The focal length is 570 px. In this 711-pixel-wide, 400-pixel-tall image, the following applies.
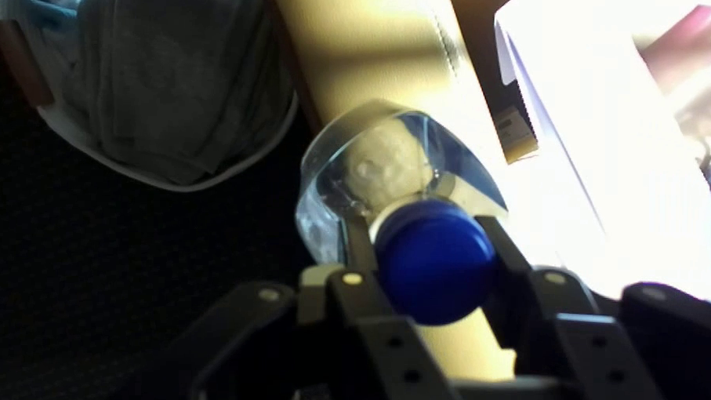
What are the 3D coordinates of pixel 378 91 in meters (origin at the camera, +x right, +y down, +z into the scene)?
(0.013, -0.065, 0.346)

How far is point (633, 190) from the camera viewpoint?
453mm

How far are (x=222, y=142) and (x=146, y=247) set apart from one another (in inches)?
10.98

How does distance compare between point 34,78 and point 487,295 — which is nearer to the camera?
point 487,295

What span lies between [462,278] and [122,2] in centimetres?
66.4

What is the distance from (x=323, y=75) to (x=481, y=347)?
0.652 feet

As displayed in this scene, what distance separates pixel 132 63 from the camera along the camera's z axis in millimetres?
685

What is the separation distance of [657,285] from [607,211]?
309 millimetres

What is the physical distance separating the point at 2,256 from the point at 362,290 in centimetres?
98.5

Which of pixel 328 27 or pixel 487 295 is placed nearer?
pixel 487 295

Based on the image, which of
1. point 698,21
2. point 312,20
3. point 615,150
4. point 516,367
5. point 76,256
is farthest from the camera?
point 76,256

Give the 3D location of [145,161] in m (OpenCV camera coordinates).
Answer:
(-0.279, -0.052, 0.748)

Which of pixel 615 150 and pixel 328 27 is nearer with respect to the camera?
pixel 328 27

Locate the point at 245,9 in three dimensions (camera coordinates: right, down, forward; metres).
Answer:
(-0.131, -0.226, 0.675)

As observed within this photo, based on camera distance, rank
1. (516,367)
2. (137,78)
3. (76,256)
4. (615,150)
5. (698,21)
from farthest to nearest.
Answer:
(76,256), (137,78), (698,21), (615,150), (516,367)

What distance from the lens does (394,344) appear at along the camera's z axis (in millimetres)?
99

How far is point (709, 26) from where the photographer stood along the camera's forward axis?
52.2 centimetres

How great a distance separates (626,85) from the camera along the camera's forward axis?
501mm

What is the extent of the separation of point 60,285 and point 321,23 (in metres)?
0.79

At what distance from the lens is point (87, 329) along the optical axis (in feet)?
3.06

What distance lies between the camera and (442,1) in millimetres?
341

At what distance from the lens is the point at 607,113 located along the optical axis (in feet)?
1.49

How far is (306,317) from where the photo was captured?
122 millimetres
